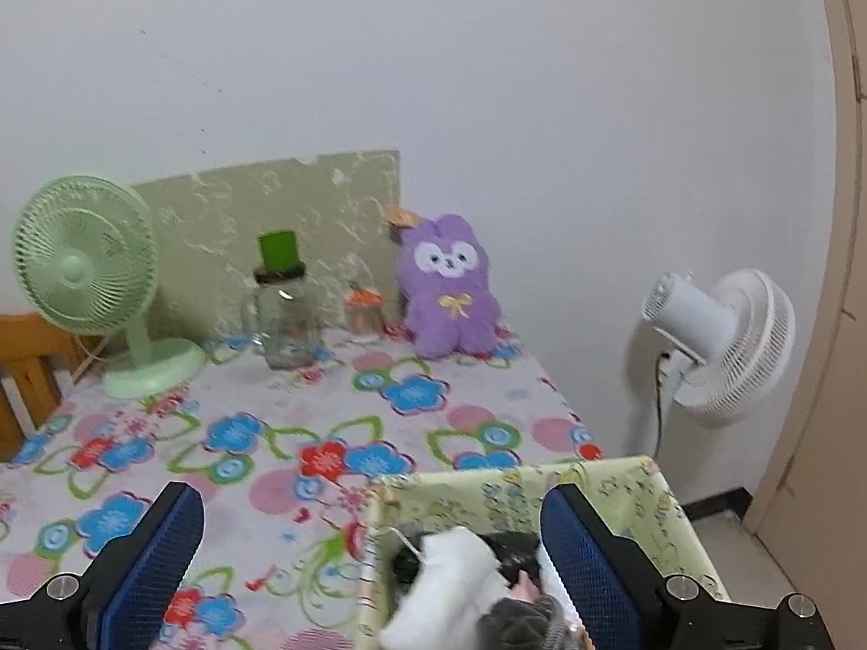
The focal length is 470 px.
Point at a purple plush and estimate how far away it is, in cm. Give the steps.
Pixel: (448, 288)
Edges: (400, 295), (490, 282)
Size in pixels = sqrt((490 - 400)**2 + (295 - 282)**2) = 91 px
True size ~ 13.1 cm
Distance = focal length * true size / size in pixels = 470 * 13.1 / 91 = 67.7 cm
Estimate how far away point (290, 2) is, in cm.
55.2
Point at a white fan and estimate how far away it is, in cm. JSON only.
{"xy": [720, 342], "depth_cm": 61.5}
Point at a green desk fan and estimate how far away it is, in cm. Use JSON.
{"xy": [87, 273], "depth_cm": 49.1}
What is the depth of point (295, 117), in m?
0.638
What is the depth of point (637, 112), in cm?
63.8
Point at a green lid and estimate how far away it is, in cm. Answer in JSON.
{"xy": [278, 251], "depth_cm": 60.1}
